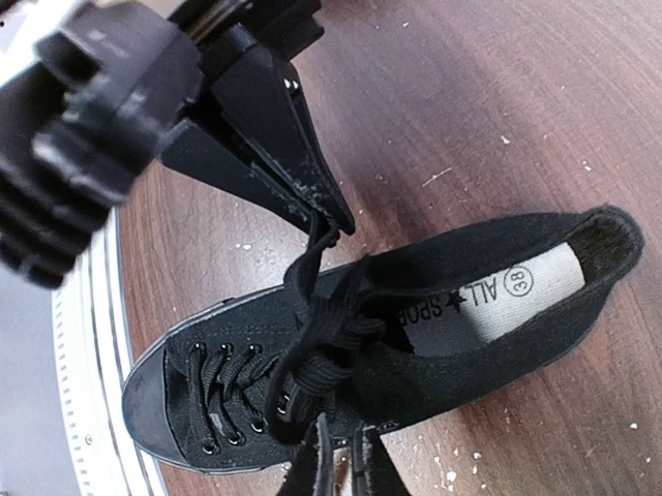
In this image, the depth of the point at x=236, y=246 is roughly 21.3 cm.
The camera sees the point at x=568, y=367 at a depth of 12.8 cm.
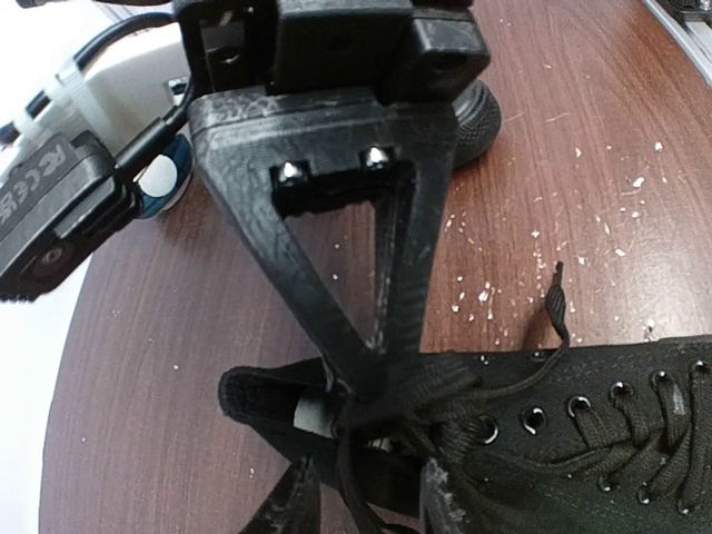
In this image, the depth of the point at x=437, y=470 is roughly 8.1 cm.
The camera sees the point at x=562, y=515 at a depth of 9.9 cm.
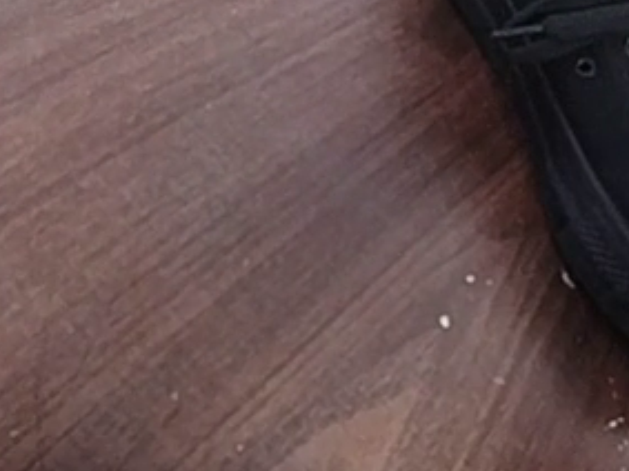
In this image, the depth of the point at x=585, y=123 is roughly 26.0 cm.
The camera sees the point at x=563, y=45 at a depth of 26.1 cm.
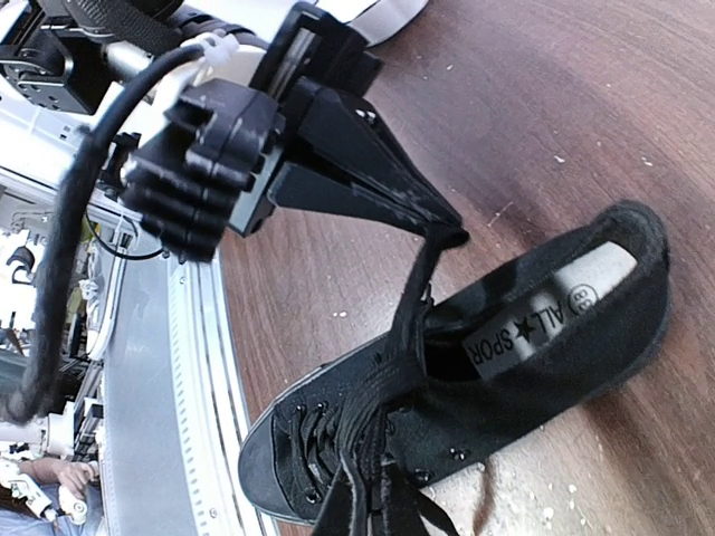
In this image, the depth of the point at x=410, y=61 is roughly 28.0 cm.
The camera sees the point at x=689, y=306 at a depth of 11.6 cm.
